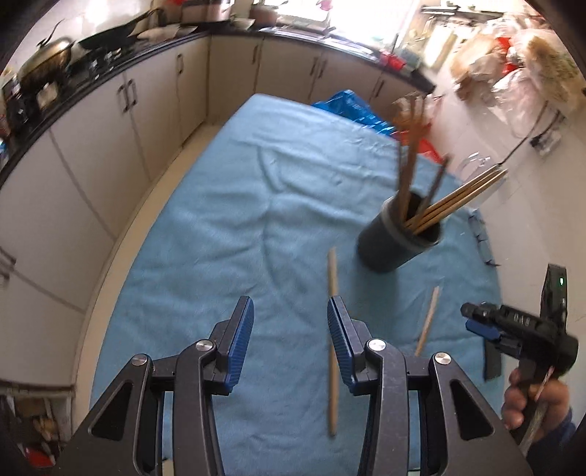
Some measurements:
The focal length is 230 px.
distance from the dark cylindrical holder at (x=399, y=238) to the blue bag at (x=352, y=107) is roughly 76 centimetres
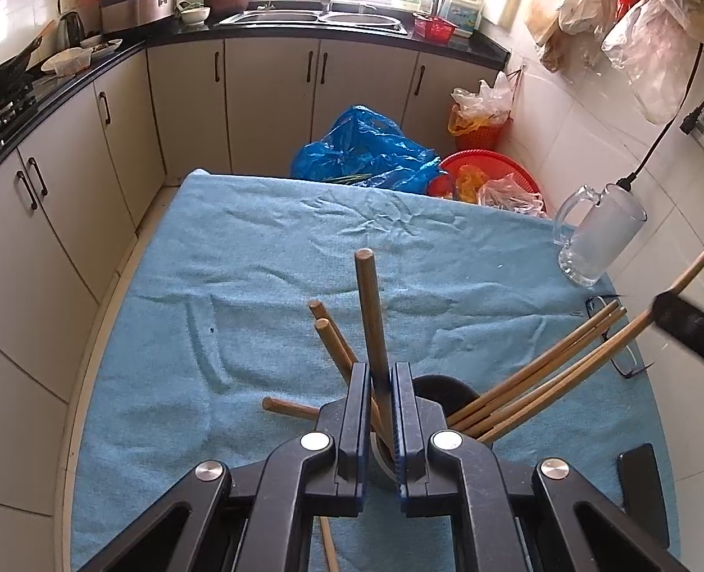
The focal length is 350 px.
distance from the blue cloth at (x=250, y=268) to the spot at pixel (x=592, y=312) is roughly 47 centimetres
